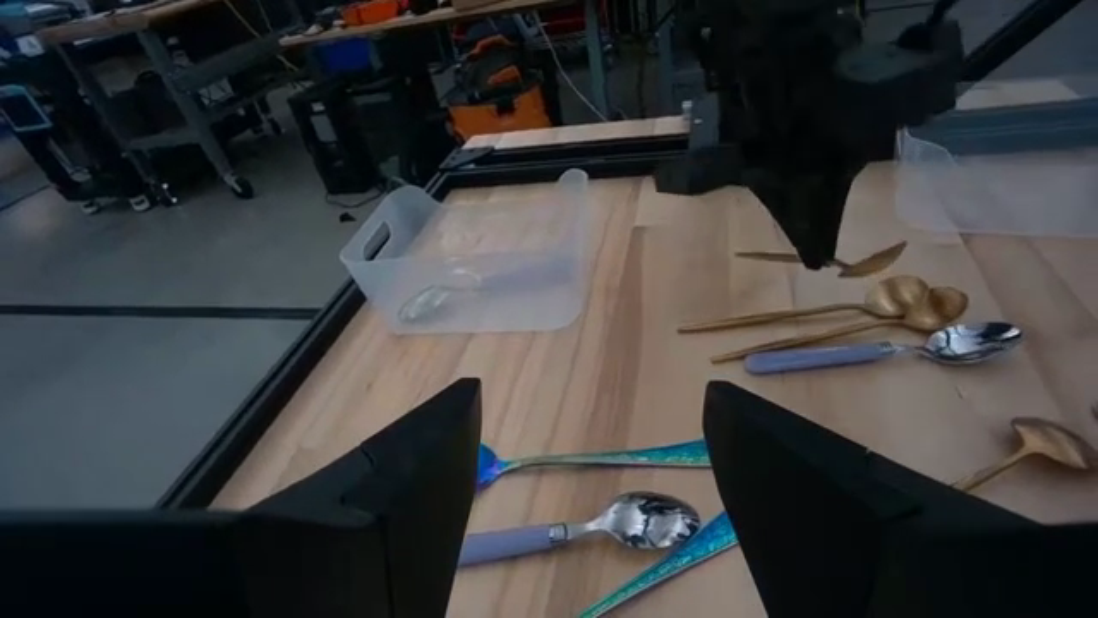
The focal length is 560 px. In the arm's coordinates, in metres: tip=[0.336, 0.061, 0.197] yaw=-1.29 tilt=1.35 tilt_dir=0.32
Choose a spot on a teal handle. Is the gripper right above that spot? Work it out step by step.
Teal handle: pixel (714, 538)
Spot straight below the gripper: below the image
Gap right in the image: about 0.042 m
Gap up in the image: about 0.100 m
Image right, in the arm's axes = (cos(yaw), sin(yaw)) = (cos(-1.29), sin(-1.29)) = (0.277, -0.961)
Image up, in the arm's axes = (-sin(yaw), cos(yaw)) = (0.961, 0.277)
Move = gap right * image right + gap up * image up = 0.042 * (0.277, -0.961) + 0.100 * (0.961, 0.277) = (0.108, -0.013) m
New position = tip + move = (0.336, 0.061) + (0.108, -0.013) = (0.444, 0.048) m
Length of the move = sqrt(0.108^2 + (-0.013)^2) = 0.109 m
Lined up (within 0.02 m)? 0.109 >= 0.02, so no
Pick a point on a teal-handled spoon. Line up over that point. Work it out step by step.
Teal-handled spoon: pixel (676, 455)
Spot straight below the gripper: below the image
Gap right in the image: about 0.033 m
Gap up in the image: about 0.154 m
Image right, in the arm's axes = (cos(yaw), sin(yaw)) = (cos(-1.29), sin(-1.29)) = (0.277, -0.961)
Image up, in the arm's axes = (-sin(yaw), cos(yaw)) = (0.961, 0.277)
Move = gap right * image right + gap up * image up = 0.033 * (0.277, -0.961) + 0.154 * (0.961, 0.277) = (0.157, 0.011) m
New position = tip + move = (0.336, 0.061) + (0.157, 0.011) = (0.493, 0.072) m
Length of the move = sqrt(0.157^2 + 0.011^2) = 0.157 m
Lined up to begin with (within 0.02 m)? 0.157 >= 0.02, so no
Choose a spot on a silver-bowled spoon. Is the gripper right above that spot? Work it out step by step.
Silver-bowled spoon: pixel (963, 344)
Spot straight below the gripper: below the image
Gap right in the image: about 0.226 m
Gap up in the image: about 0.203 m
Image right, in the arm's axes = (cos(yaw), sin(yaw)) = (cos(-1.29), sin(-1.29)) = (0.277, -0.961)
Image up, in the arm's axes = (-sin(yaw), cos(yaw)) = (0.961, 0.277)
Move = gap right * image right + gap up * image up = 0.226 * (0.277, -0.961) + 0.203 * (0.961, 0.277) = (0.258, -0.161) m
New position = tip + move = (0.336, 0.061) + (0.258, -0.161) = (0.594, -0.100) m
Length of the move = sqrt(0.258^2 + (-0.161)^2) = 0.304 m
Lined up (within 0.02 m)? 0.304 >= 0.02, so no
